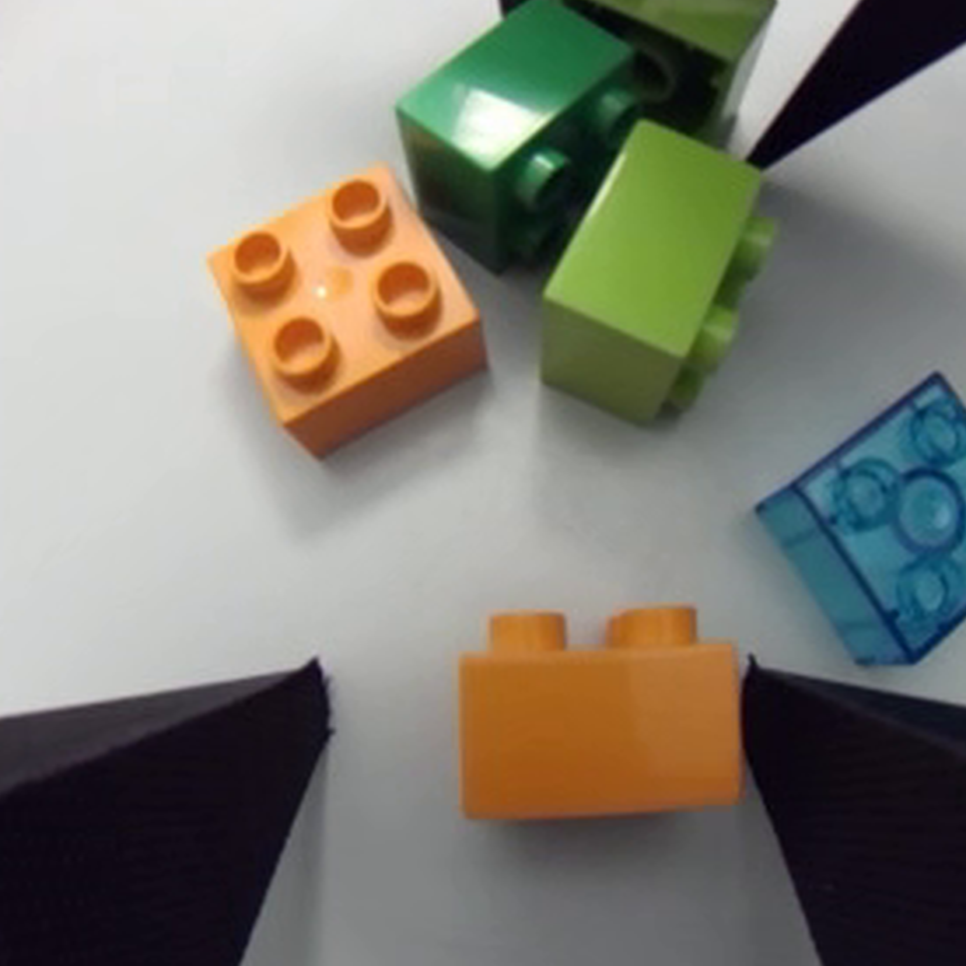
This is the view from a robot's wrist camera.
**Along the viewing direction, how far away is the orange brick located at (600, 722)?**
About 8.5 centimetres.

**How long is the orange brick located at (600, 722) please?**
About 3.2 centimetres.

